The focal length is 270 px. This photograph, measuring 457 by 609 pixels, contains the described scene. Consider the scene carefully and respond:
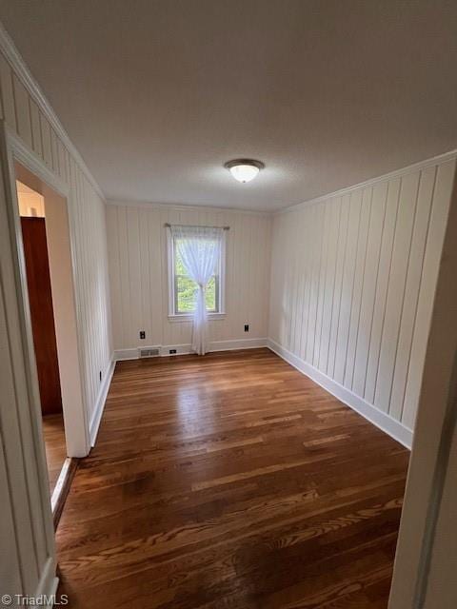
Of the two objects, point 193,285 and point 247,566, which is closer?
point 247,566

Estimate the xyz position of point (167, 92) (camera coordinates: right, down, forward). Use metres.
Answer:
(-0.30, -1.05, 1.34)

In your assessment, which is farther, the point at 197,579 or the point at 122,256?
the point at 122,256

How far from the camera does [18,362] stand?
3.63 ft

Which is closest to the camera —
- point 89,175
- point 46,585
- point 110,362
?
point 46,585

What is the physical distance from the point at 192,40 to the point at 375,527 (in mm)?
2647

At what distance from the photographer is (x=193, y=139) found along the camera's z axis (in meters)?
1.83

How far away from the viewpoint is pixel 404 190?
2338 millimetres

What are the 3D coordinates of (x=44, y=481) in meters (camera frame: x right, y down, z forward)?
(-0.88, 0.85, 1.29)

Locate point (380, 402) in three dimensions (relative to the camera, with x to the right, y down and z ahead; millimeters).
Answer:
(1489, 957, 2646)

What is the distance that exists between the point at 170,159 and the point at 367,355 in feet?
8.56

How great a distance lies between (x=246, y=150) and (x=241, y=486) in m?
2.43

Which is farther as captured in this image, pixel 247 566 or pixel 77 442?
pixel 77 442

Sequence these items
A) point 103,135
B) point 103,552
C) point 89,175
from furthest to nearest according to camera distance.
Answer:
point 89,175 > point 103,135 > point 103,552

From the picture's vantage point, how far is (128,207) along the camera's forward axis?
386cm

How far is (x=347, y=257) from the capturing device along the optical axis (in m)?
2.97

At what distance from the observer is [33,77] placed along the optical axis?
4.07 feet

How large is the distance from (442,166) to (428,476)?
7.76ft

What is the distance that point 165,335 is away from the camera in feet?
14.3

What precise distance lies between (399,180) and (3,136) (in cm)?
275

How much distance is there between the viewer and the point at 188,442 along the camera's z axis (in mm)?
2350

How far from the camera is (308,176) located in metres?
2.57

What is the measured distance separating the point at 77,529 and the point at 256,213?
4247mm
